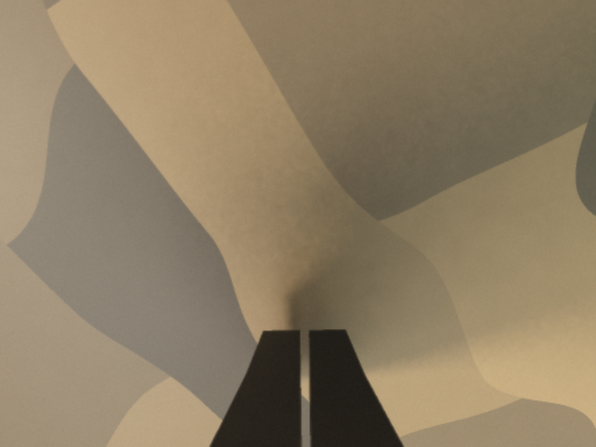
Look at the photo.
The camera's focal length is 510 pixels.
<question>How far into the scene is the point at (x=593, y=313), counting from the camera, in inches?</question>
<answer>From the lens, the point at (x=593, y=313) is about 3.6 in away.</answer>
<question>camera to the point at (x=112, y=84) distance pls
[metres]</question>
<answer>Relative to the camera, the point at (x=112, y=84) sits at a depth of 0.066 m.</answer>
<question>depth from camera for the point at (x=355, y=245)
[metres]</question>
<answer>The point at (x=355, y=245) lies at roughly 0.080 m from the camera.</answer>
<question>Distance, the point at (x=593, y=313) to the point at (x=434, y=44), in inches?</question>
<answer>The point at (x=434, y=44) lies at a distance from the point at (x=593, y=313) of about 2.3 in.</answer>
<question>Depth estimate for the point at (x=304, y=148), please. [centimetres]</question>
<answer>From the viewpoint of this photo, the point at (x=304, y=148) is 7.2 cm away.</answer>
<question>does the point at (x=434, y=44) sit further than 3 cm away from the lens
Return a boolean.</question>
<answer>True</answer>
